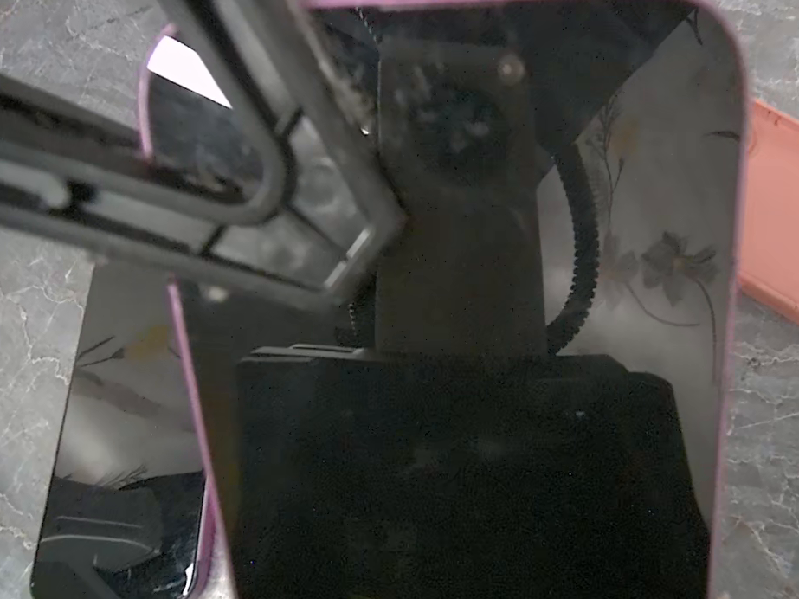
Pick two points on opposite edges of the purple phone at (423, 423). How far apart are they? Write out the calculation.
True span: about 7.3 cm
Edge pixels: (197, 419), (720, 429)
Span in the image = sqrt((720 - 197)^2 + (429 - 419)^2) = 523 px
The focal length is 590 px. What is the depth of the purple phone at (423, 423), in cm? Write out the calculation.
Depth = focal length * true span / span in the image = 590 * 7.3 / 523 = 8.2 cm
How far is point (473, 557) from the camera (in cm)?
8.8
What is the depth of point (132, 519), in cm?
23.2
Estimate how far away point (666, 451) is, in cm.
8.4
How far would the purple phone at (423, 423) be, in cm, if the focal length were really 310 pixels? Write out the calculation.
Depth = focal length * true span / span in the image = 310 * 7.3 / 523 = 4.3 cm
